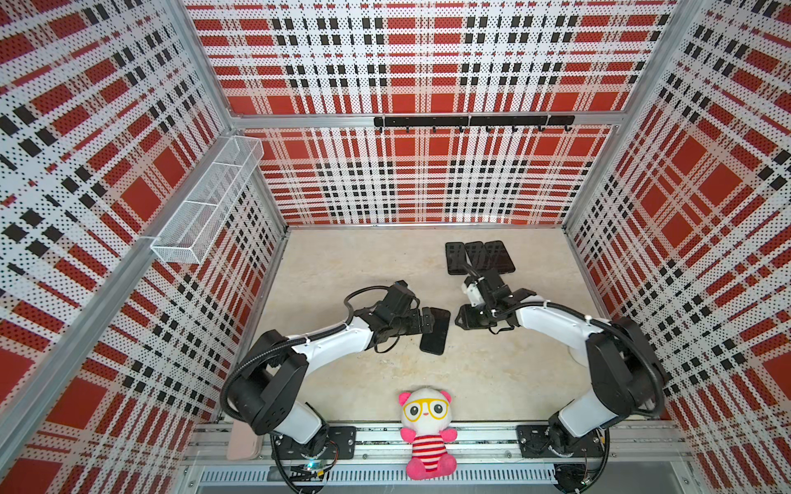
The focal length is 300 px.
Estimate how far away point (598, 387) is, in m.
0.483
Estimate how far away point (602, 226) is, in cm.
105.8
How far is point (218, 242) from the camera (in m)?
0.882
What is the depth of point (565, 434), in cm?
64.9
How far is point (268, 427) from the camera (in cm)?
45.1
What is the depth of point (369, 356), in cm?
90.2
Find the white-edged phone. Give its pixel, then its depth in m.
(497, 252), 1.145 m
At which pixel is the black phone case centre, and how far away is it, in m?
(457, 263), 1.132 m
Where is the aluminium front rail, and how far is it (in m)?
(381, 443), 0.760 m
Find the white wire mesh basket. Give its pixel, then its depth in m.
(187, 237), 0.693 m
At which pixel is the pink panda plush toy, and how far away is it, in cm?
(427, 411), 72.2 cm
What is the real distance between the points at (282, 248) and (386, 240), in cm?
40.7
